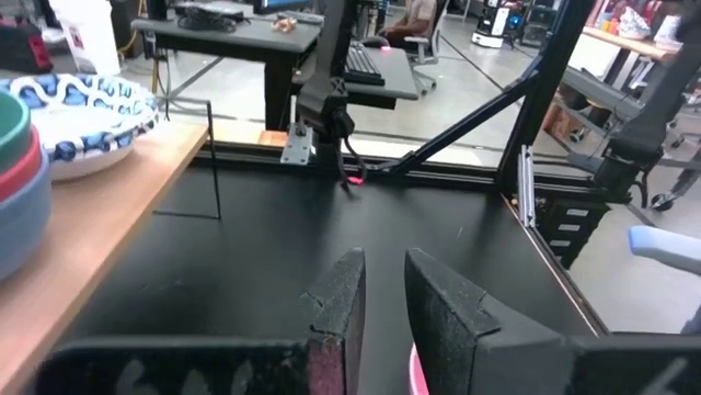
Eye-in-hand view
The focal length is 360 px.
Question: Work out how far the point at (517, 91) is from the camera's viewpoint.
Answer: About 61 centimeters.

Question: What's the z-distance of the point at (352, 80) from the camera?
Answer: About 101 centimeters.

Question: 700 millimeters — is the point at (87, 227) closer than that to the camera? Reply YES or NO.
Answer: YES.

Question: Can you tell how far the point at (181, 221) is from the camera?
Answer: About 53 centimeters.

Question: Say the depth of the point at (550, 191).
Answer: About 73 centimeters.

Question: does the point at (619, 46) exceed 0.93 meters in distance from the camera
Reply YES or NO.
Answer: YES.

